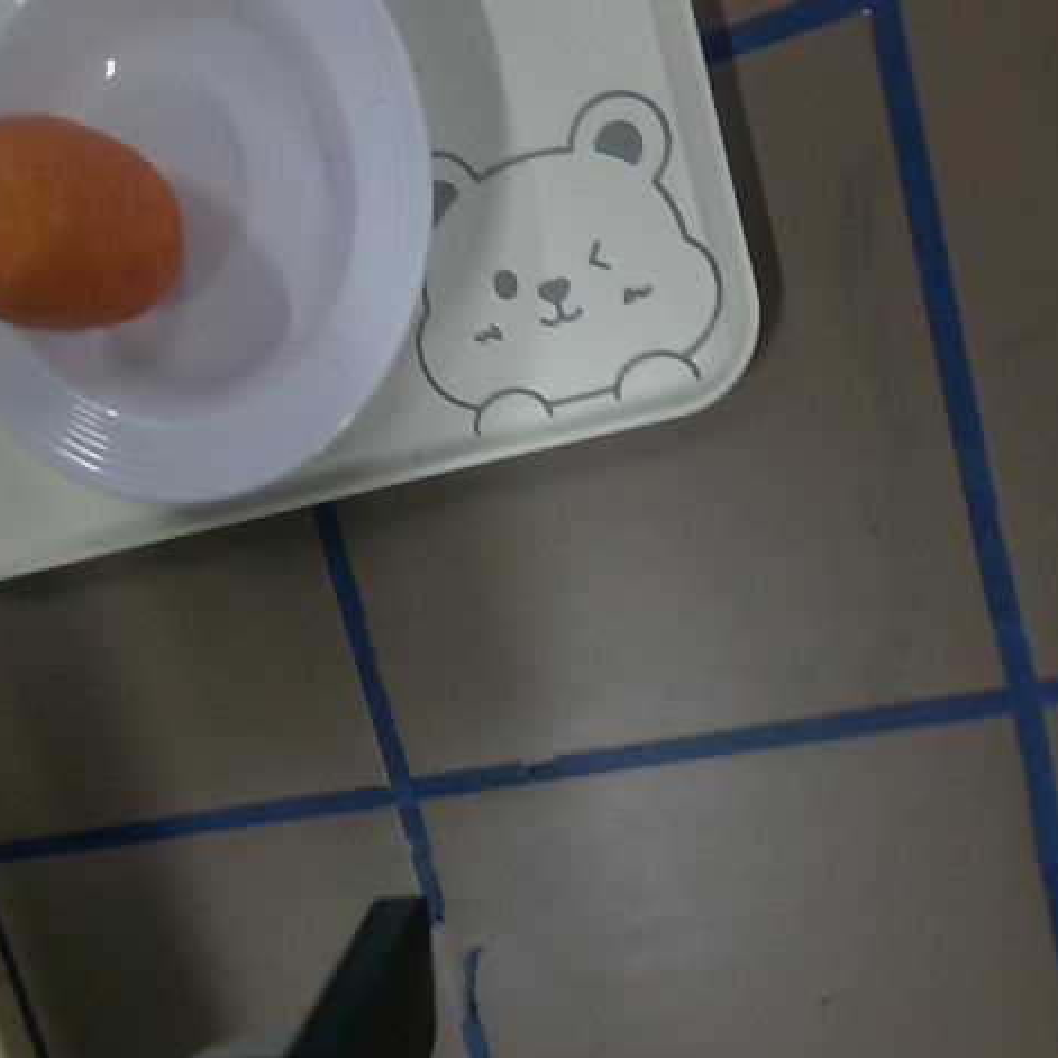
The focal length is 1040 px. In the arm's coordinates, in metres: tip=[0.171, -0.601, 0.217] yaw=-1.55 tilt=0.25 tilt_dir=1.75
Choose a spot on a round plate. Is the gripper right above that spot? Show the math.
Round plate: pixel (272, 111)
Where the gripper would land: (851, 624)
Gap right in the image ≈ -0.207 m
Gap up in the image ≈ 0.185 m
Image right, in the arm's axes = (cos(yaw), sin(yaw)) = (cos(-1.55), sin(-1.55)) = (0.021, -1.000)
Image up, in the arm's axes = (-sin(yaw), cos(yaw)) = (1.000, 0.021)
Move = gap right * image right + gap up * image up = -0.207 * (0.021, -1.000) + 0.185 * (1.000, 0.021) = (0.181, 0.211) m
New position = tip + move = (0.171, -0.601) + (0.181, 0.211) = (0.352, -0.390) m
Length of the move = sqrt(0.181^2 + 0.211^2) = 0.278 m
Lined up (within 0.02 m)? 0.278 >= 0.02, so no
